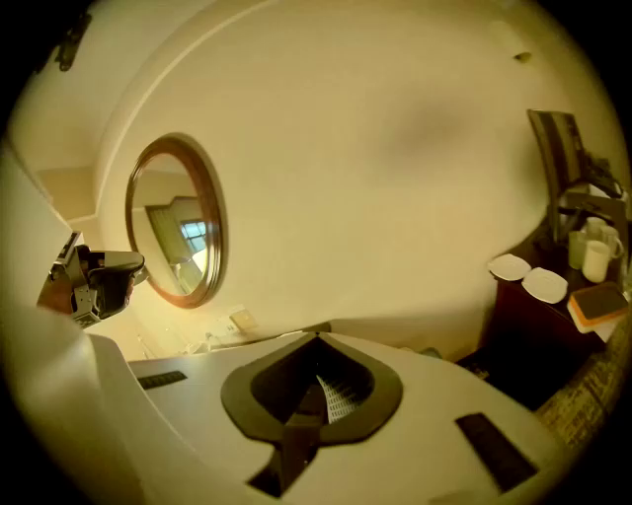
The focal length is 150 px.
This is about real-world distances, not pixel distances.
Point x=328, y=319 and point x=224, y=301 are 42.6cm apart.
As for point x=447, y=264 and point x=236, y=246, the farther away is point x=236, y=246.
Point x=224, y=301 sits 54.2cm from the camera.
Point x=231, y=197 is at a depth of 41.4cm.
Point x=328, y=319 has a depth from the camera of 47.0cm.
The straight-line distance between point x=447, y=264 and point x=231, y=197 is 68.8cm.
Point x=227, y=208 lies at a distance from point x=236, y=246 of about 12.6cm.
